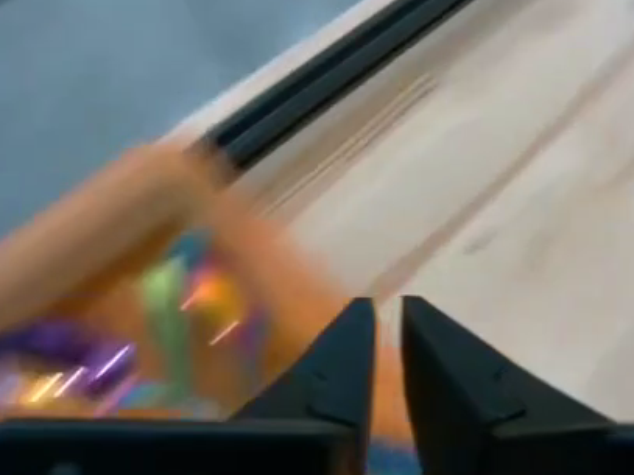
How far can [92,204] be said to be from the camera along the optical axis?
182mm

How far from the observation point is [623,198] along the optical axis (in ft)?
0.829

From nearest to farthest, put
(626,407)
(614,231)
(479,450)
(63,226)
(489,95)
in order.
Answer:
1. (479,450)
2. (63,226)
3. (626,407)
4. (614,231)
5. (489,95)

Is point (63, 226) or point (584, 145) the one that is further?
point (584, 145)

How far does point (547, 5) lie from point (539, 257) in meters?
0.168

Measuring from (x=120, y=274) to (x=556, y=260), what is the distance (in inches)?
8.02

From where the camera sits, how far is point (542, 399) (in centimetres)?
6.2

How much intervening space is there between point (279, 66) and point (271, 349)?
14.8cm

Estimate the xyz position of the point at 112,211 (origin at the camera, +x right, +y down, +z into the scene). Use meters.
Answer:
(-0.074, -0.010, 0.187)

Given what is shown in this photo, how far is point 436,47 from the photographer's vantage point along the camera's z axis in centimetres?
28.7

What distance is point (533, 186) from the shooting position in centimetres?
25.5

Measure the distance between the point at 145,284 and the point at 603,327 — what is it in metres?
0.210

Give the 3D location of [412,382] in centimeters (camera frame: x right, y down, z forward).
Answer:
(1.7, 2.6, 8.9)

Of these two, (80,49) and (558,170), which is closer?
(558,170)

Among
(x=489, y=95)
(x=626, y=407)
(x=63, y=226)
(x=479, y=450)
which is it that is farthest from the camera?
(x=489, y=95)

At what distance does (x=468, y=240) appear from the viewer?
0.799 ft

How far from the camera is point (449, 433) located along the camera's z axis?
0.234 feet

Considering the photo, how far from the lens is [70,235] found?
7.13 inches

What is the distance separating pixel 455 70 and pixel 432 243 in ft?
0.353

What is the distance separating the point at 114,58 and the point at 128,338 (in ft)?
2.683

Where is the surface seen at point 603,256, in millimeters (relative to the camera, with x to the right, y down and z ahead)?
(142, 9, 241)

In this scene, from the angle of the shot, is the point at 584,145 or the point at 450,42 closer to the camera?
the point at 584,145

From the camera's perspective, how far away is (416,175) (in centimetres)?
25.7
